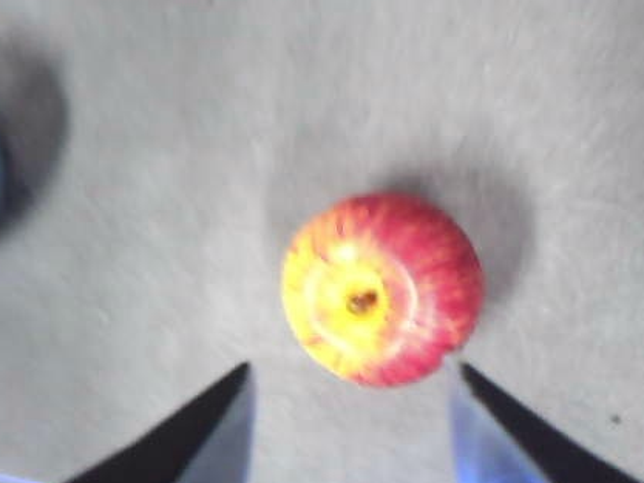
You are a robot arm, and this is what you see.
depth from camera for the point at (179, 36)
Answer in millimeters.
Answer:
363 millimeters.
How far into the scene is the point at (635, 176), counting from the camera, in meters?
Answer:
0.274 meters.
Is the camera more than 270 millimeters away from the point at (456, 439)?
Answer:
No.
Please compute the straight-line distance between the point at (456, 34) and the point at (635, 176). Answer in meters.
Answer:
0.099 meters.
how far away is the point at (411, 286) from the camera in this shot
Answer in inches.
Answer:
9.4 inches.
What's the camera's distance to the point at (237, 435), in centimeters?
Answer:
11.2 centimeters.
